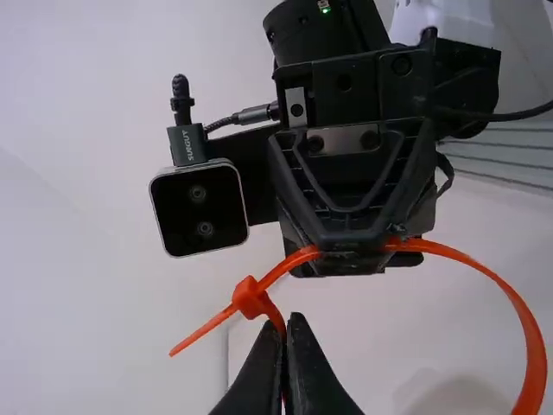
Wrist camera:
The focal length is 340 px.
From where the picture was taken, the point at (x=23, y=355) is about 455 mm away.
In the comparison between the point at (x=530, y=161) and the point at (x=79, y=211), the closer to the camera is the point at (x=530, y=161).
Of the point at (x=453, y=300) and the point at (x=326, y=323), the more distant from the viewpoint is the point at (x=326, y=323).
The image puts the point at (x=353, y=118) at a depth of 151 mm.
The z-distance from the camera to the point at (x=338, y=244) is 82 mm.
